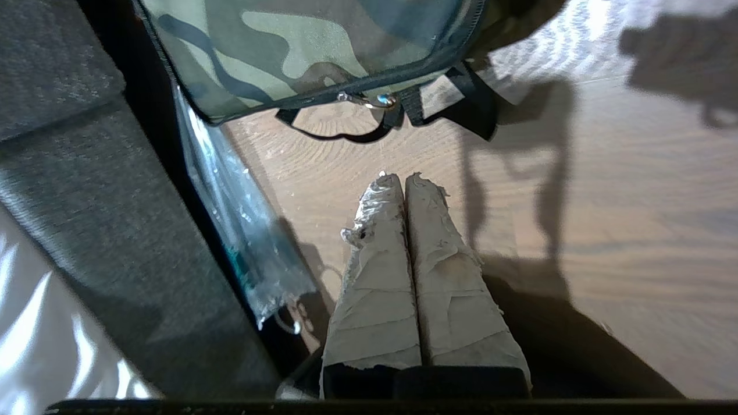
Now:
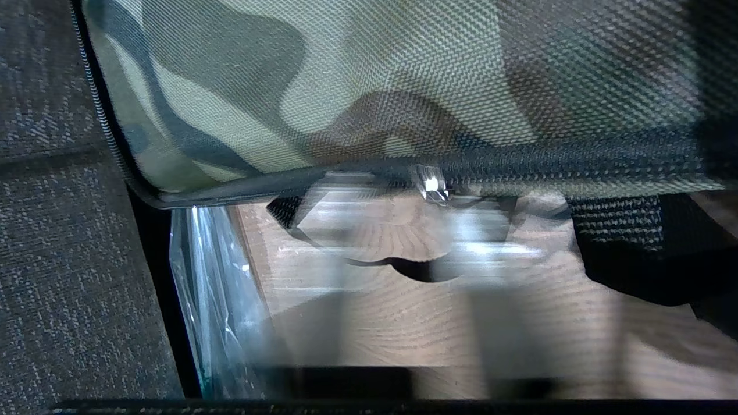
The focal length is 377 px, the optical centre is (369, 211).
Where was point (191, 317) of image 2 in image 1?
[214, 212]
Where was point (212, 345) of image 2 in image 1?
[233, 229]
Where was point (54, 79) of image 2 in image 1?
[72, 51]
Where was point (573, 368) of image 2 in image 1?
[447, 177]
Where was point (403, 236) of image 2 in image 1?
[350, 125]
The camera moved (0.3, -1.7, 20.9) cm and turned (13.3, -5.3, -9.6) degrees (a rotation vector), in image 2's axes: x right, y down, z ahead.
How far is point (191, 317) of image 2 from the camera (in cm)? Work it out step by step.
Same point in image 1: (214, 212)
Lens distortion: small
With the camera's turn undone = (214, 212) rotated by (-13.3, 5.3, 9.6) degrees = (245, 276)
Parallax in x = 245 - 191 = 54 px
Pixels from centre = 245 - 369 = -124 px
Depth = (focal length * move right - pixels from centre * move ahead) / parallax = (377 * 0.3 - (-124) * 20.9) / 54 = (113.1 - (-2591.6)) / 54 = 2704.7 / 54 = 50.1 cm
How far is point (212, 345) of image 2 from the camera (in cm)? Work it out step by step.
Same point in image 1: (233, 229)
Lens distortion: small
With the camera's turn undone = (233, 229) rotated by (-13.3, 5.3, 9.6) degrees = (259, 297)
Parallax in y = 297 - 345 = -48 px
Pixels from centre = 297 - 211 = 86 px
Depth = (focal length * move down - pixels from centre * move ahead) / parallax = (377 * (-1.7) - 86 * 20.9) / (-48) = (-640.9 - 1797.4) / (-48) = -2438.3 / (-48) = 50.8 cm
